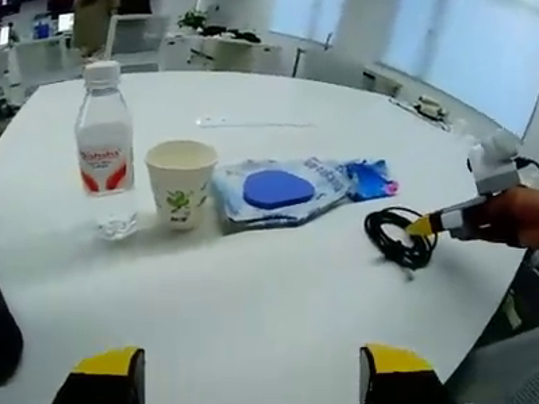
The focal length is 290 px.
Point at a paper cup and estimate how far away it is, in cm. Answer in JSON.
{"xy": [180, 183], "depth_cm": 26.2}
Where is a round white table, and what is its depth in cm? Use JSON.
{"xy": [258, 323], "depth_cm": 23.7}
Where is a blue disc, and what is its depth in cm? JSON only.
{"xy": [278, 191], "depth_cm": 38.2}
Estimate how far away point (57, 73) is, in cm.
169.2
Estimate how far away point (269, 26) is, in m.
3.718
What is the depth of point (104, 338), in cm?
19.6
